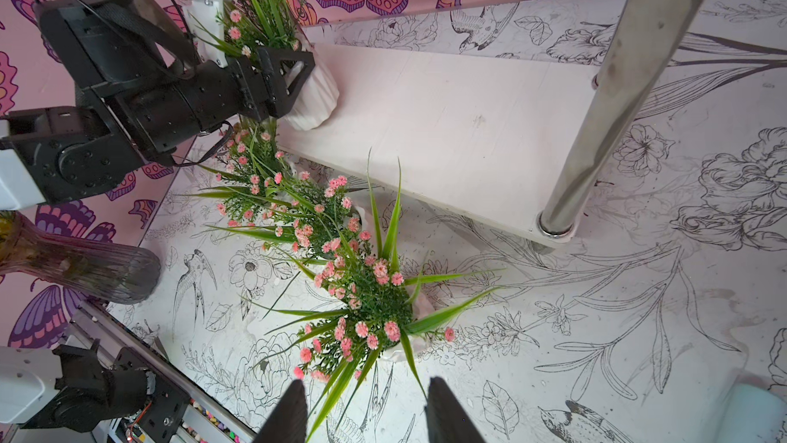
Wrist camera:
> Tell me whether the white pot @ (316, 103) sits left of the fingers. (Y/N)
Y
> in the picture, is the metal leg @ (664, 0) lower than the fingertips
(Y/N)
N.
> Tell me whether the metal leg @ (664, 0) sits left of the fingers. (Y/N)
N
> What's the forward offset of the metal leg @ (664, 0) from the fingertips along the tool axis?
71 millimetres.
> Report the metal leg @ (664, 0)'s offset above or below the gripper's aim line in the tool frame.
Up: 111 millimetres.
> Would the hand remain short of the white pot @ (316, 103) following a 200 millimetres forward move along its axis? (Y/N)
Y
